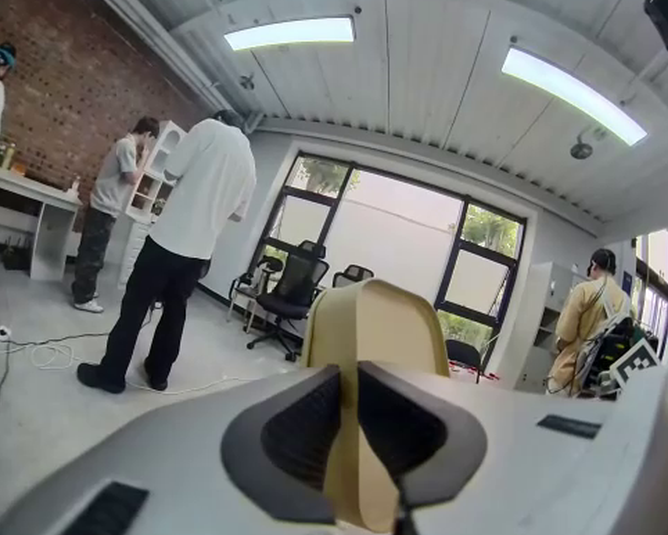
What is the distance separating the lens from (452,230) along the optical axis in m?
2.413

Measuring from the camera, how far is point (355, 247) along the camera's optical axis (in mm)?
2644

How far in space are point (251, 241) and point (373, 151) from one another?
6.479ft

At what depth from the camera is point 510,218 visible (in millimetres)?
2233

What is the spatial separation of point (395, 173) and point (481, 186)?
3.651ft

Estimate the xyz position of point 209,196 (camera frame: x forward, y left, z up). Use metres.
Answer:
(0.853, 0.571, 0.325)

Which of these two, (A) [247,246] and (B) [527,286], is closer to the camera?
(B) [527,286]

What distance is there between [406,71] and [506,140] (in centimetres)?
123.0

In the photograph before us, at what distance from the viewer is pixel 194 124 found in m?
2.073

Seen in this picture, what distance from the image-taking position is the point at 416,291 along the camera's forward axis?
7.988 ft

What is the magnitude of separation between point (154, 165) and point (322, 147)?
6.855 ft

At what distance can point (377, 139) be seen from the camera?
90.90 inches

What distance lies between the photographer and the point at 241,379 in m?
1.313

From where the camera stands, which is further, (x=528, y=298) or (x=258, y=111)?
(x=258, y=111)

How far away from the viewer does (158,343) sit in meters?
0.892

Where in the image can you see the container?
(380,329)

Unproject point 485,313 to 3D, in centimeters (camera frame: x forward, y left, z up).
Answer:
(223.3, -188.3, -59.2)
